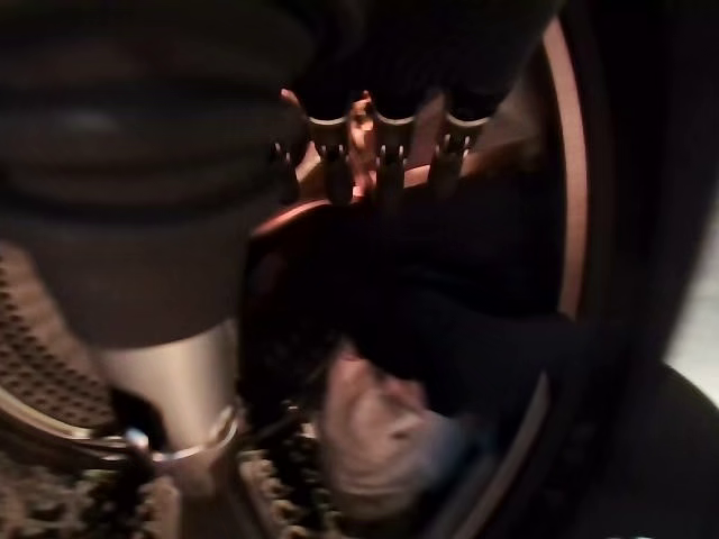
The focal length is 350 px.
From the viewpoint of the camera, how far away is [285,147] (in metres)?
0.07

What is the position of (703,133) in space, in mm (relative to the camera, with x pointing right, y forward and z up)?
(144, 139, 61)

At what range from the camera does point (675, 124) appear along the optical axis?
0.14 metres

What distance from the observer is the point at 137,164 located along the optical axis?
0.06 metres

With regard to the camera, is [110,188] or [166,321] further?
[166,321]

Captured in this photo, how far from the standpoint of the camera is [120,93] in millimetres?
48

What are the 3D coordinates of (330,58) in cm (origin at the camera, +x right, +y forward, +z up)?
(-0.2, 6.4, 4.1)

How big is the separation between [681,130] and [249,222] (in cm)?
17.9

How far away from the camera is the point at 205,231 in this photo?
7.2 centimetres

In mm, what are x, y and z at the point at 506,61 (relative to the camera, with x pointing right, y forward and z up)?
(32, 69, 44)

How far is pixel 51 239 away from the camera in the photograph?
0.209 ft

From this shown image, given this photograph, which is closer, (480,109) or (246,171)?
(246,171)

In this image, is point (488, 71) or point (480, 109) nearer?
point (488, 71)

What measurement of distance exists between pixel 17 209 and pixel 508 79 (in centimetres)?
9.6

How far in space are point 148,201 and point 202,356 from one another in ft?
0.17

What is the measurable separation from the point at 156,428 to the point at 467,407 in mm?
168

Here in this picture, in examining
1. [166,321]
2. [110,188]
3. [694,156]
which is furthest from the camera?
[694,156]

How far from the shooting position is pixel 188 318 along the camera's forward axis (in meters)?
0.09

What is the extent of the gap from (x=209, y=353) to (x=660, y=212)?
0.20m

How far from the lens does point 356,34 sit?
0.06 meters

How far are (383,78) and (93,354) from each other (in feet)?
0.32

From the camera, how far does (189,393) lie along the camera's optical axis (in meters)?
0.11

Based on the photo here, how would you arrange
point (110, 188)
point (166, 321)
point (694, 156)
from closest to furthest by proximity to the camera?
1. point (110, 188)
2. point (166, 321)
3. point (694, 156)
